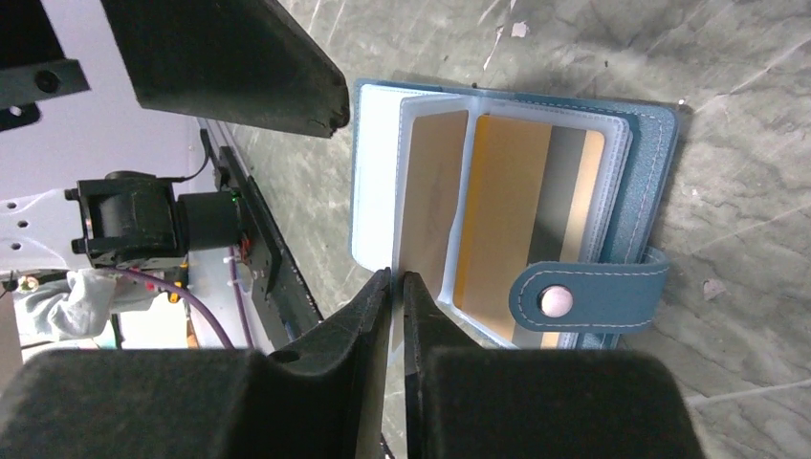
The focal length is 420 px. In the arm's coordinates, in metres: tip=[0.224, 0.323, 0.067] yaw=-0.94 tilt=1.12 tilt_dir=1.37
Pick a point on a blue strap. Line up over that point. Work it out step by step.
Blue strap: pixel (615, 291)
Where the gripper would land: (478, 264)
Offset right in the picture ~ 0.062 m
Offset up in the picture ~ 0.005 m (as if seen from straight overhead; perspective puts the point's pixel below the landing spot)
Picture right, in the arm's axes = (cos(yaw), sin(yaw)) = (cos(-0.94), sin(-0.94)) = (0.590, -0.808)
Picture up, in the arm's axes = (-sin(yaw), cos(yaw)) = (0.808, 0.590)
Move = offset right * picture right + offset up * picture up = 0.062 * (0.590, -0.808) + 0.005 * (0.808, 0.590) = (0.041, -0.047) m
Target = tip + move = (0.224, 0.323) + (0.041, -0.047) = (0.265, 0.276) m
Length of the move = sqrt(0.041**2 + (-0.047)**2) = 0.062 m
Already lined up (within 0.02 m)? 0.062 >= 0.02, so no
